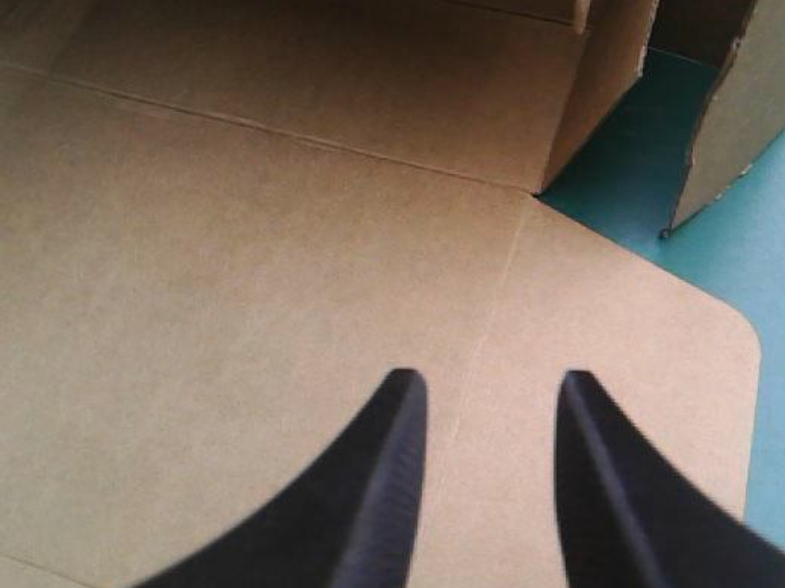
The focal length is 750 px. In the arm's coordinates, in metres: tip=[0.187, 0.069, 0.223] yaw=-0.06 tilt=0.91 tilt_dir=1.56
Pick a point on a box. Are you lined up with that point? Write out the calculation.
Box: pixel (274, 201)
Where the gripper would land, going straight down: (505, 551)
Gap right in the picture ≈ -0.095 m
Gap up in the picture ≈ 0.131 m
Picture right, in the arm's axes = (cos(yaw), sin(yaw)) = (cos(-0.06), sin(-0.06)) = (0.998, -0.060)
Picture up, in the arm's axes = (-sin(yaw), cos(yaw)) = (0.060, 0.998)
Move = gap right × picture right + gap up × picture up = -0.095 × (0.998, -0.060) + 0.131 × (0.060, 0.998) = (-0.087, 0.136) m
New position = tip + move = (0.187, 0.069) + (-0.087, 0.136) = (0.100, 0.205) m
Distance to move = √((-0.087)² + 0.136²) = 0.161 m
Lined up (within 0.02 m)? 0.161 ≥ 0.02, so no
